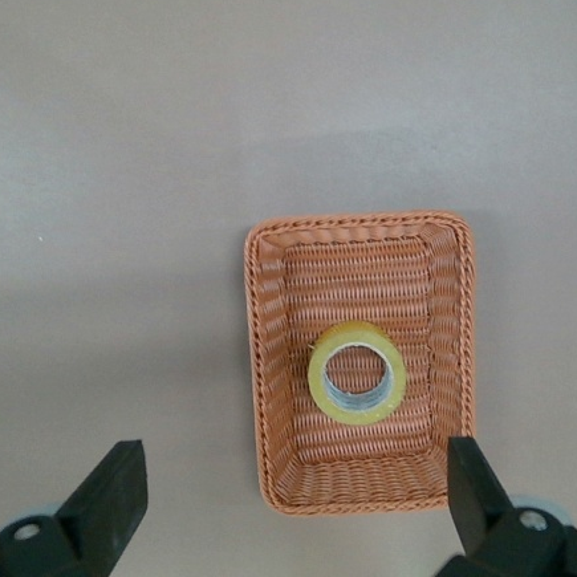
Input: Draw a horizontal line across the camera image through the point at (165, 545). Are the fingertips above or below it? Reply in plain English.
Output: The fingertips appear above the point at (165, 545) in the camera image.
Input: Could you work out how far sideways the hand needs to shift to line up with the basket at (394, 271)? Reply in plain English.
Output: The lateral shift required before the jaws line up with the basket at (394, 271) is 8.8 centimeters to the right.
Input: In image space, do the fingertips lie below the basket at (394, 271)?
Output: Yes.
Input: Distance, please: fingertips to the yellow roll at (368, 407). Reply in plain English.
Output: From the end effector fingertips to the yellow roll at (368, 407) it is 42.7 centimeters.
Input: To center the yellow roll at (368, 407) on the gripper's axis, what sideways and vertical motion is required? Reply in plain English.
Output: In the gripper's frame, pointing the fingers straight at the yellow roll at (368, 407) calls for a shift of 5.6 centimeters to the right and 15.2 centimeters down.
